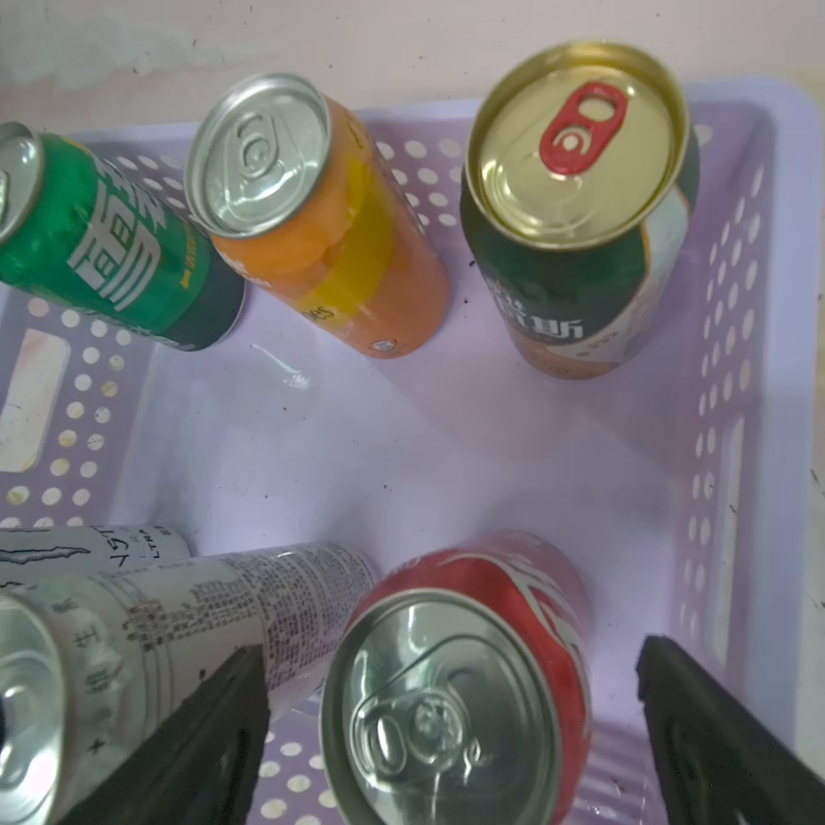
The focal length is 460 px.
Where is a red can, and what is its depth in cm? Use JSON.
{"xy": [460, 686], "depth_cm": 9.7}
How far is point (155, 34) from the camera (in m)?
0.365
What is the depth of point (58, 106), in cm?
38.2
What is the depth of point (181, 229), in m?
0.236
